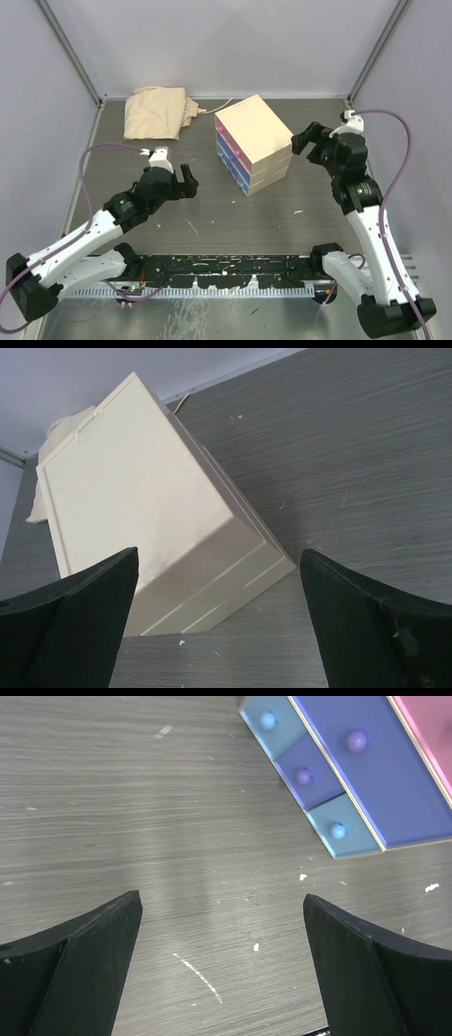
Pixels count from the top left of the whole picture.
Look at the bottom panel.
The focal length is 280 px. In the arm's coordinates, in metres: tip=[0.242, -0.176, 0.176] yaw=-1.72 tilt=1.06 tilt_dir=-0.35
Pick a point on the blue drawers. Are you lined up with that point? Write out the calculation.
Blue drawers: at (367, 775)
Where the gripper would land if lowered straight down: (172, 903)
Offset right in the image ≈ 0.152 m
Offset up in the image ≈ 0.116 m
Image right, in the arm's axes = (cos(yaw), sin(yaw)) = (cos(-1.72), sin(-1.72)) = (-0.149, -0.989)
Image up, in the arm's axes = (-sin(yaw), cos(yaw)) = (0.989, -0.149)
Move = offset right × image right + offset up × image up = 0.152 × (-0.149, -0.989) + 0.116 × (0.989, -0.149) = (0.092, -0.168) m
Target = tip + move = (0.242, -0.176) + (0.092, -0.168) = (0.334, -0.344) m
Length of the move = √(0.092² + (-0.168)²) = 0.192 m
Lined up (within 0.02 m)? 0.192 ≥ 0.02, so no
